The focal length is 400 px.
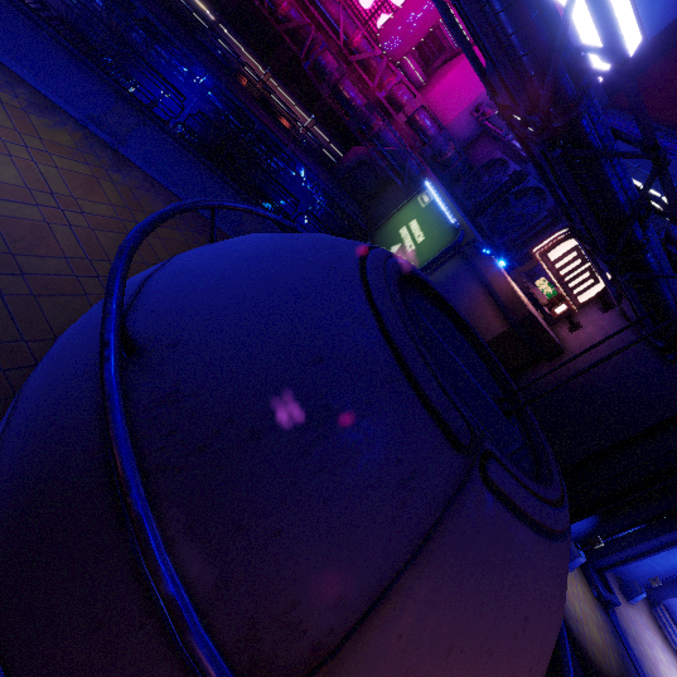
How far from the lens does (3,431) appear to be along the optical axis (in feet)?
13.4

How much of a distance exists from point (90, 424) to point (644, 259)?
14.0 metres

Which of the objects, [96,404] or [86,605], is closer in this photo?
[86,605]

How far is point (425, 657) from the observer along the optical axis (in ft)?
9.76

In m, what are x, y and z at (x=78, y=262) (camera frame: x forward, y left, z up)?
(8.14, 5.10, 1.51)

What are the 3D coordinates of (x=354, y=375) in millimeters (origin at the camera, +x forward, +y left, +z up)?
(3387, -145, -300)

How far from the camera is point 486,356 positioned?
6.56m

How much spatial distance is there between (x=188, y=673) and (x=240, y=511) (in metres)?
1.03

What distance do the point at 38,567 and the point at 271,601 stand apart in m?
1.79

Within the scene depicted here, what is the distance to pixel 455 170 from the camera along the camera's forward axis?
2903 cm

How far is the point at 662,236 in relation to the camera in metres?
14.6

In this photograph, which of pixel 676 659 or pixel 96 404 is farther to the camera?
pixel 676 659

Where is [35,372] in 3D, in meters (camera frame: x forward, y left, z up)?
(4.34, 3.12, -0.34)

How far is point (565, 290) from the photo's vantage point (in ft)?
52.6

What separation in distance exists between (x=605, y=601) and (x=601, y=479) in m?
9.69

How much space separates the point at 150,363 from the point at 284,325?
115cm

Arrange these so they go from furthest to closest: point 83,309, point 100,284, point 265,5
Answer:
point 265,5, point 100,284, point 83,309

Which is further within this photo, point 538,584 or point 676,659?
point 676,659

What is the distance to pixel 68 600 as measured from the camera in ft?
9.78

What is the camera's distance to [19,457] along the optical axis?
3.63 meters

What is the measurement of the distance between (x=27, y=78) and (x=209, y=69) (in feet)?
51.8

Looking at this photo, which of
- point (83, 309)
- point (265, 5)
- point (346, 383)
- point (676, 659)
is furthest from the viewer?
point (265, 5)

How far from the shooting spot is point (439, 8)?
8.98 m
